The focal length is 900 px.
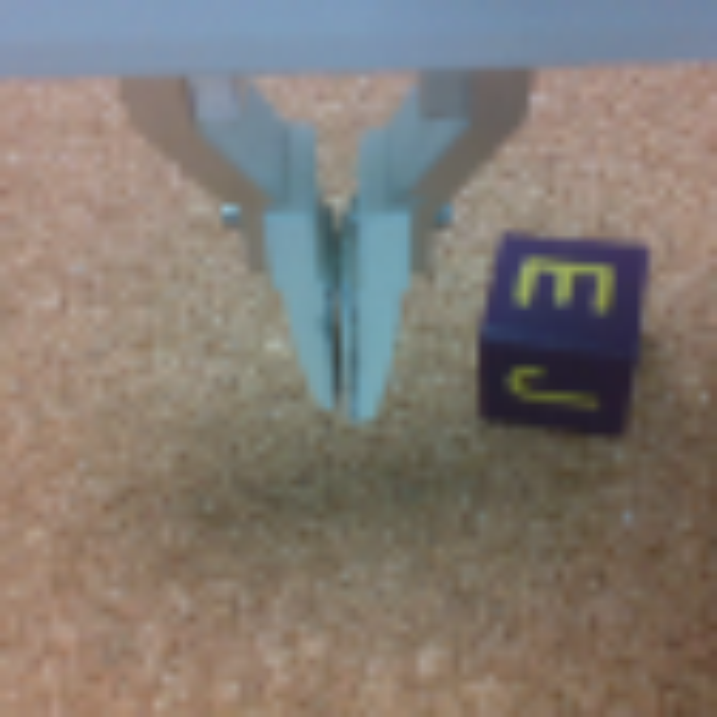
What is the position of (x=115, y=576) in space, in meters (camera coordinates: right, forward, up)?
(-0.061, 0.218, -0.052)

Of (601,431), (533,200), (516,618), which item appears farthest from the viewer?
(533,200)

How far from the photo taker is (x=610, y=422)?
0.220 metres

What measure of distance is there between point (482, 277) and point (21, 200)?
161 mm

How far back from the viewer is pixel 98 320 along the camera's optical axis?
0.271m

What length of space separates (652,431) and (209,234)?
14.9cm

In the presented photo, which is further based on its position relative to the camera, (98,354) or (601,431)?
(98,354)

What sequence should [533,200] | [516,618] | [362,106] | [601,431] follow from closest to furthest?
[516,618], [601,431], [533,200], [362,106]

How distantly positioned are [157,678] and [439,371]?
104 millimetres

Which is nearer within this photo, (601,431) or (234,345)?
(601,431)

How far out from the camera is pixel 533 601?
0.663 ft

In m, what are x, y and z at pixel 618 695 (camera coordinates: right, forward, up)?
(0.052, 0.188, -0.070)

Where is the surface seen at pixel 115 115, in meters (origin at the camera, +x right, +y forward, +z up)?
(-0.092, 0.331, 0.090)

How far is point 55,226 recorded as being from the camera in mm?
298

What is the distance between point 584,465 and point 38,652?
13.6 cm

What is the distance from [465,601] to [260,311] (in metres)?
0.107

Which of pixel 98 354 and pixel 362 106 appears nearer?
pixel 98 354

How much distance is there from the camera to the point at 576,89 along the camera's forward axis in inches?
12.08

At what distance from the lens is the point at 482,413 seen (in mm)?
230

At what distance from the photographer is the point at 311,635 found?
0.203 meters

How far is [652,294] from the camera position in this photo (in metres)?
0.251

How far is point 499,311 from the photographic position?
0.209m
